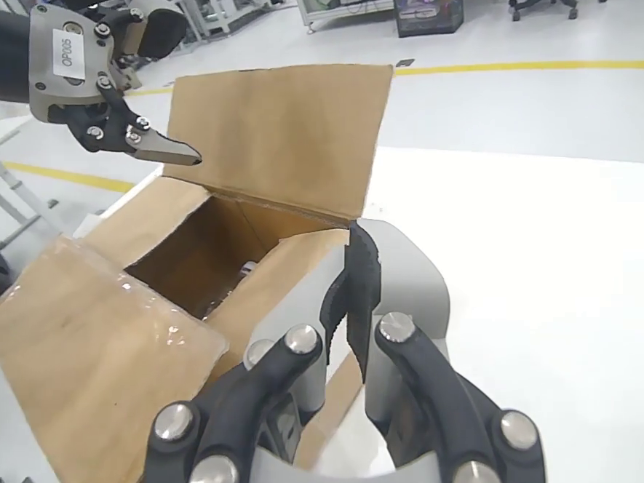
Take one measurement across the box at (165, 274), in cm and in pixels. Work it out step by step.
Physical size: about 34.6 cm
Edges: (46, 455), (305, 65)
Size in the image = sqrt((305 - 46)^2 + (455 - 65)^2) = 468 px
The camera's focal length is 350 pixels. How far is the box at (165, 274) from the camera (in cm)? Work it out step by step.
Distance from the camera = focal length * physical size / size in the image = 350 * 34.6 / 468 = 25.9 cm
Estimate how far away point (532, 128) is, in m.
1.57
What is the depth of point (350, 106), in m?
0.29
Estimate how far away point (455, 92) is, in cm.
194.1
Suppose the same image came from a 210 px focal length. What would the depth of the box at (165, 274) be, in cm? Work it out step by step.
Distance from the camera = focal length * physical size / size in the image = 210 * 34.6 / 468 = 15.5 cm
